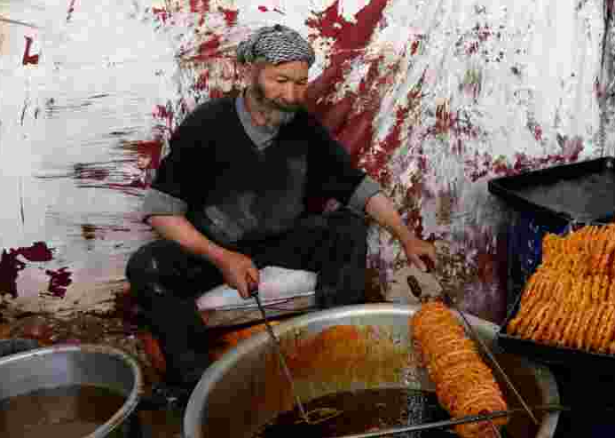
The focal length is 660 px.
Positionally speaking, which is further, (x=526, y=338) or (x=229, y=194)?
(x=229, y=194)

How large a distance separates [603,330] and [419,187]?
209 cm

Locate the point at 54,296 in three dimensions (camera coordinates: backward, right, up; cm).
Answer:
(-401, -153, -47)

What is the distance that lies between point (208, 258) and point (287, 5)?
1.56 m

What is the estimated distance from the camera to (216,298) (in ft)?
11.7

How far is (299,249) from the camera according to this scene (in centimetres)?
380

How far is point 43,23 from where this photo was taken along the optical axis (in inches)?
138

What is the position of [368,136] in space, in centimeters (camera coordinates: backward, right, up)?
(-418, 39, 52)

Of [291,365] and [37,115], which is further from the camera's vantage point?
[37,115]

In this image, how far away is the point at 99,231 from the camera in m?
3.92

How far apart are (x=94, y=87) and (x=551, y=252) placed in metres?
2.53

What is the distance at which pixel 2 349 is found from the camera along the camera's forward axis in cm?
369

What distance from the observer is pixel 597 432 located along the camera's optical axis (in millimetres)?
2772

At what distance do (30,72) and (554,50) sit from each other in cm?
319

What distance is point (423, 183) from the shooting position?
4.36 metres

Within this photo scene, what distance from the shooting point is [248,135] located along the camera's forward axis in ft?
11.9

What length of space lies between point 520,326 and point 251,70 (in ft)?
6.02

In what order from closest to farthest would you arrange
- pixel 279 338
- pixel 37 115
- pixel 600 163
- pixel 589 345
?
1. pixel 589 345
2. pixel 279 338
3. pixel 37 115
4. pixel 600 163

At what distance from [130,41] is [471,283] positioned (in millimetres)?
2781

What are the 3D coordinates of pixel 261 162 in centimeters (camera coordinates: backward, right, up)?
(-369, -26, 32)

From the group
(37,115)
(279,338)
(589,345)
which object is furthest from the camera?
(37,115)

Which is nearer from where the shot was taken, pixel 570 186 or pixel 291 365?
pixel 291 365

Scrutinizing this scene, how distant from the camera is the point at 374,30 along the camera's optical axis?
13.1 feet
